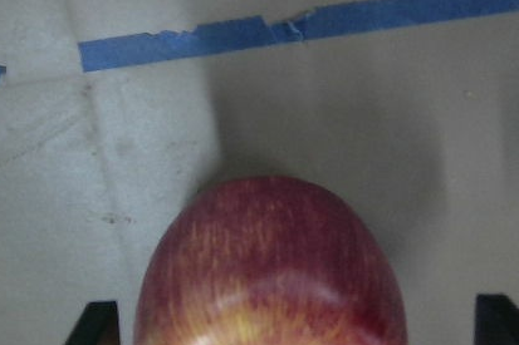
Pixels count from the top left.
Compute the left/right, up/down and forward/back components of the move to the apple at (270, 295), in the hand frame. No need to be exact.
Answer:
Left by 7mm, then up by 14mm, then back by 20mm
